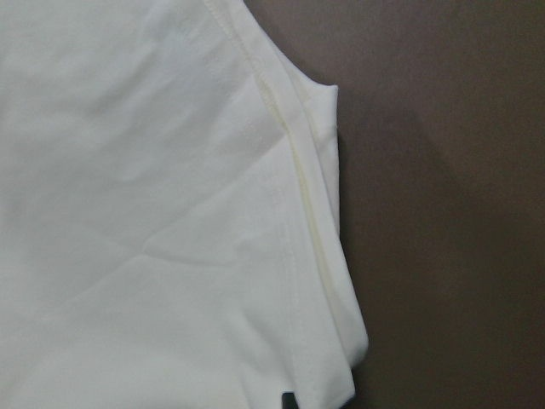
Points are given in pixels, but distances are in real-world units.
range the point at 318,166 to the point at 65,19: 17.7 centimeters
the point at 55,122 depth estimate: 23.7 centimeters
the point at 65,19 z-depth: 23.6 centimeters
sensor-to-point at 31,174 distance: 23.9 centimeters
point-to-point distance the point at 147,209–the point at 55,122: 7.9 centimeters
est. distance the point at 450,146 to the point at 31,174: 24.2 centimeters
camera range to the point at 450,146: 20.5 centimeters
